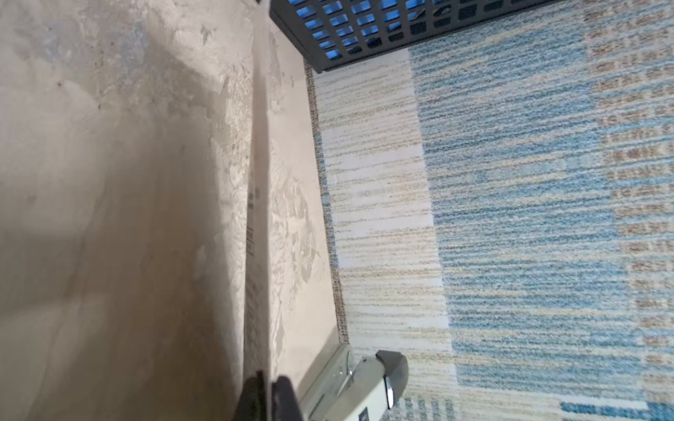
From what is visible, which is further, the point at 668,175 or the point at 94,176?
the point at 668,175

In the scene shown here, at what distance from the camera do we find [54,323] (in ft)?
0.289

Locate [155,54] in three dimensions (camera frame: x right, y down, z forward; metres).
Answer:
(-0.083, -0.067, 0.144)

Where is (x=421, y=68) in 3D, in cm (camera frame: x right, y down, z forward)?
(8.6, -14.4, 39.4)

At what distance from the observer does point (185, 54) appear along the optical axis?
16.6 centimetres

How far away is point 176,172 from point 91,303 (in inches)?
2.59

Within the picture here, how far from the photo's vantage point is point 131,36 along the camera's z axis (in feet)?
0.432

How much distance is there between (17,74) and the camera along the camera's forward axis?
0.086 meters

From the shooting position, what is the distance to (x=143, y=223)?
0.126 meters

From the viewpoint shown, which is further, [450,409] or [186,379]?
[450,409]

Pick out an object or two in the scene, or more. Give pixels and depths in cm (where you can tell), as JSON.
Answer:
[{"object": "small grey stapler", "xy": [359, 412], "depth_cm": 25.5}, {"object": "seed bag", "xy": [259, 163]}]

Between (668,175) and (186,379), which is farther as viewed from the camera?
(668,175)

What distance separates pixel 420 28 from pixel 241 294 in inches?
11.75

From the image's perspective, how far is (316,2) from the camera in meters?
0.276

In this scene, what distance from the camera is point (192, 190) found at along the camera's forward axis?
15.8cm

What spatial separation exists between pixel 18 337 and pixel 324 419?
0.202m

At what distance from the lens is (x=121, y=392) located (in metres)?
0.108
